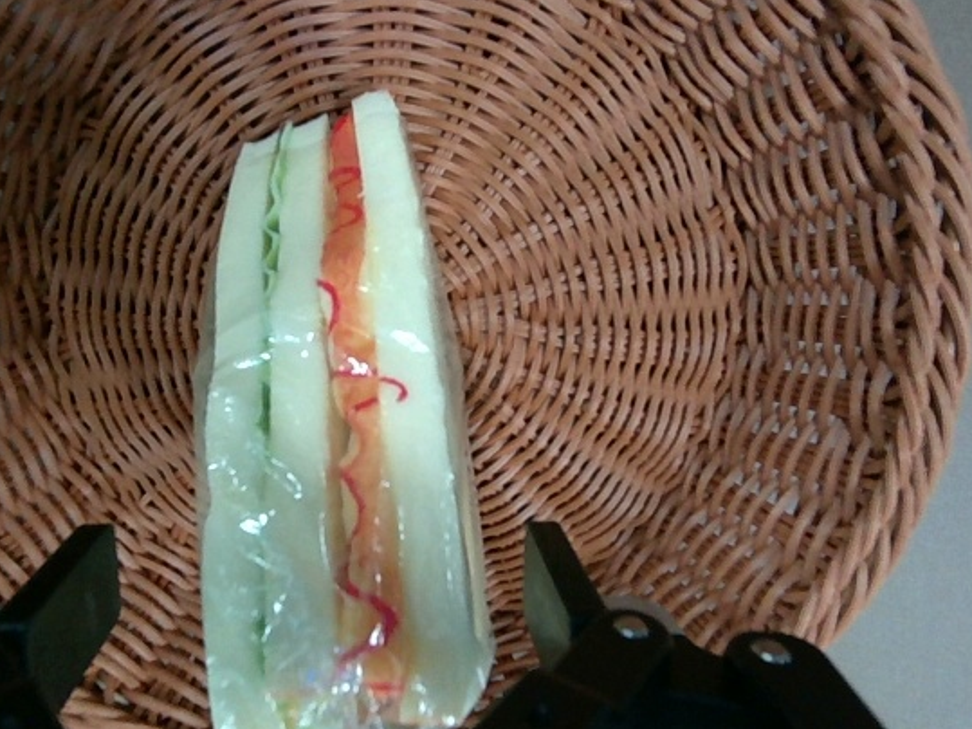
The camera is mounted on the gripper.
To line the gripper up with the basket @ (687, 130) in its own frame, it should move 9.2 centimeters right and 9.8 centimeters up.
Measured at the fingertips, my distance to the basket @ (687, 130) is 14.5 centimeters.
